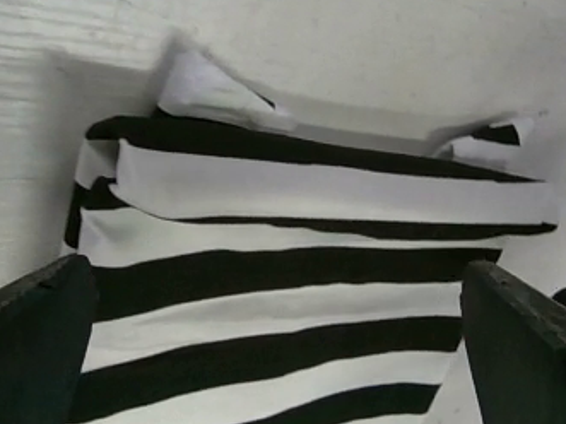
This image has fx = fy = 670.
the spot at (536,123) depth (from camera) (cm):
33
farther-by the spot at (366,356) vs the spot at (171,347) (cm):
8
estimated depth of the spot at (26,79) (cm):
18
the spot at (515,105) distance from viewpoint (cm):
31
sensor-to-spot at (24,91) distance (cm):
18
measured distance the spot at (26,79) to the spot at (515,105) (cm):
22
